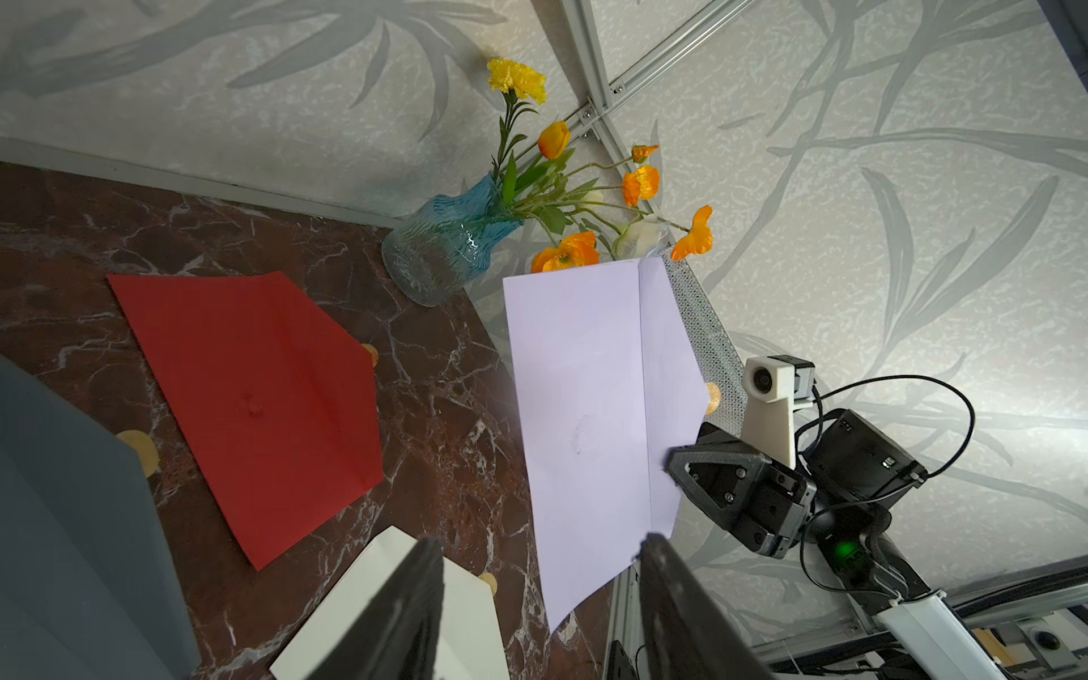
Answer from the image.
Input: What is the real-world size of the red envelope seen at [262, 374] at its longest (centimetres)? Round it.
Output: 22 cm
